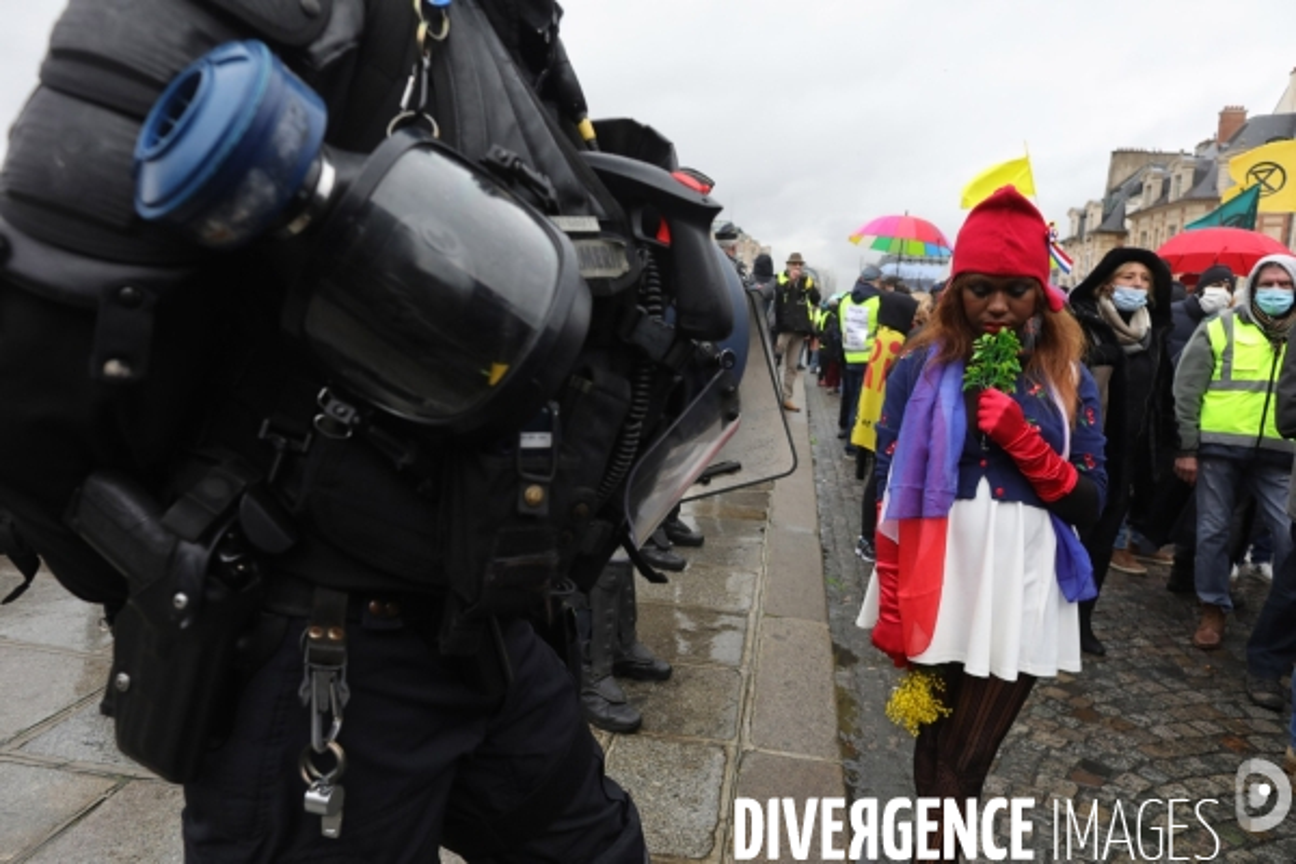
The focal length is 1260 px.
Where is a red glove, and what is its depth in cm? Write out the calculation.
Pixel: (888, 599)
Endpoints: (880, 504), (895, 664)
Size in pixels = sqrt((895 - 880)^2 + (664 - 504)^2) = 161 px
True size ≈ 36.2 cm
Depth = focal length * true size / size in pixels = 1260 * 36.2 / 161 = 283.3 cm
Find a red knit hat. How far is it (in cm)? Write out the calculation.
Pixel: (1005, 243)
Endpoints: (970, 212), (1061, 297)
Size in pixels = sqrt((1061 - 970)^2 + (297 - 212)^2) = 125 px
True size ≈ 27.5 cm
Depth = focal length * true size / size in pixels = 1260 * 27.5 / 125 = 277.2 cm
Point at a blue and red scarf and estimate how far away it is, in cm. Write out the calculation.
Pixel: (936, 500)
Endpoints: (929, 642), (932, 351)
Size in pixels = sqrt((932 - 929)^2 + (642 - 351)^2) = 291 px
True size ≈ 64.6 cm
Depth = focal length * true size / size in pixels = 1260 * 64.6 / 291 = 279.7 cm
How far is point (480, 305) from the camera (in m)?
1.561
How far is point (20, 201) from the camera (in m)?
1.534
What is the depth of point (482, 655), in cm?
176.9
